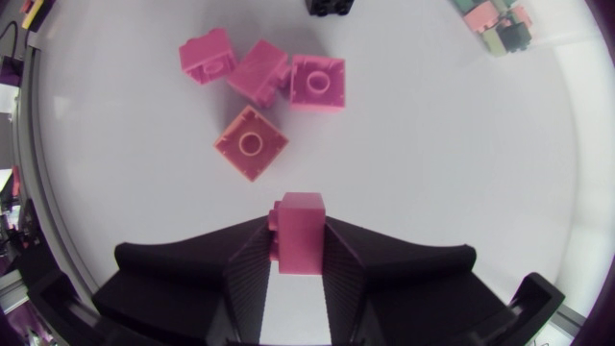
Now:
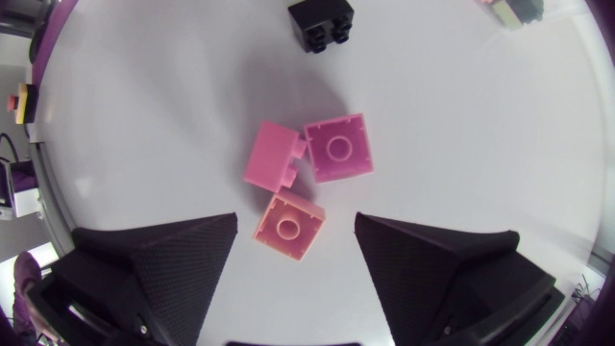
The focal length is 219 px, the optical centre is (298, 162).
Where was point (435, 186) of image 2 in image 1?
[399, 156]
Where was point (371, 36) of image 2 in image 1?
[367, 18]
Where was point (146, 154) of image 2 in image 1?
[139, 64]
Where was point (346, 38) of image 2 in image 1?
[346, 12]
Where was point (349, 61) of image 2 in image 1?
[343, 30]
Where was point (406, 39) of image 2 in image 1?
[397, 30]
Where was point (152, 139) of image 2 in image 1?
[150, 52]
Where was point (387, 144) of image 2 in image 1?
[360, 102]
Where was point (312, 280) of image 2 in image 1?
hidden
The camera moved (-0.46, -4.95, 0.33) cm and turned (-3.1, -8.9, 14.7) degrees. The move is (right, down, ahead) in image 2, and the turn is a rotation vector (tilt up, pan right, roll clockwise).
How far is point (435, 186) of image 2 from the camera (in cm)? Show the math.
Same point in image 1: (399, 156)
Lens distortion: too large to triangulate
Estimated depth ~ 12.8 cm
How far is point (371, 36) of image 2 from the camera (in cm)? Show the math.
Same point in image 1: (367, 18)
Lens distortion: too large to triangulate
Estimated depth ~ 12.3 cm
